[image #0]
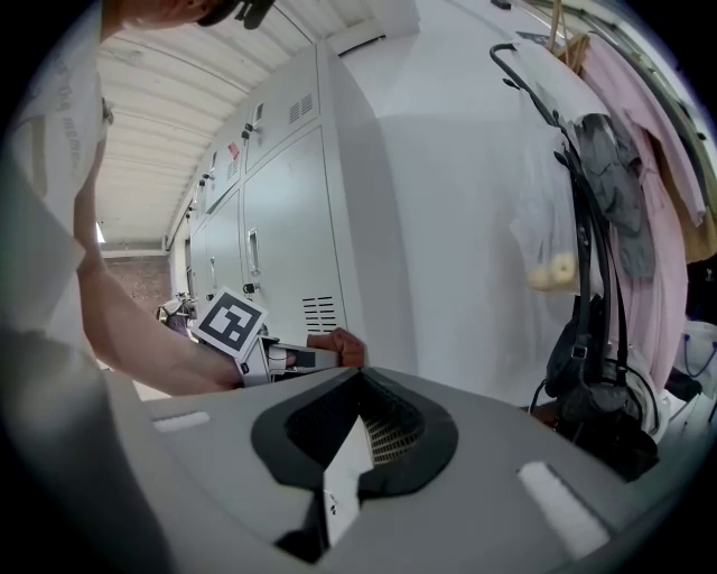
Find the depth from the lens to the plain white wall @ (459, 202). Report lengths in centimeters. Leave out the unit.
52.3
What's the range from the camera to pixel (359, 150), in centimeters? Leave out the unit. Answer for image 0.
29.7
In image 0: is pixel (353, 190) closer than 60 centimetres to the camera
Yes
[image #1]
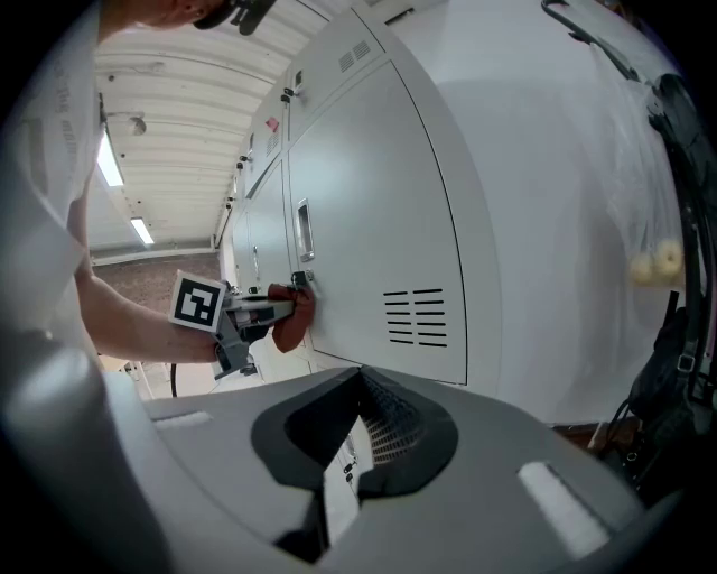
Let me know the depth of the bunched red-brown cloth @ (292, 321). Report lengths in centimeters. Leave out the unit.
27.8
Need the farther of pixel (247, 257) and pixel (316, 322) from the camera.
pixel (247, 257)
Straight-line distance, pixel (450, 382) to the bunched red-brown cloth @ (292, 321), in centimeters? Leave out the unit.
25.0
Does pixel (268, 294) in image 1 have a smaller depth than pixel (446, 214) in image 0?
Yes
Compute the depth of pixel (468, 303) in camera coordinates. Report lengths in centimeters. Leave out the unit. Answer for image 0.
54.5
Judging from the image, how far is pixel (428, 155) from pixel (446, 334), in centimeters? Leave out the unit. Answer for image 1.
17.8
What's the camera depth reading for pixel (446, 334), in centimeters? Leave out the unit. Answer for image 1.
15.0
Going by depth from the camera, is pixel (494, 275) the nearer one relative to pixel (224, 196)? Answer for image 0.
No
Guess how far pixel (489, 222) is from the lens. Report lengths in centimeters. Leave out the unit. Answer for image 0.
49.3
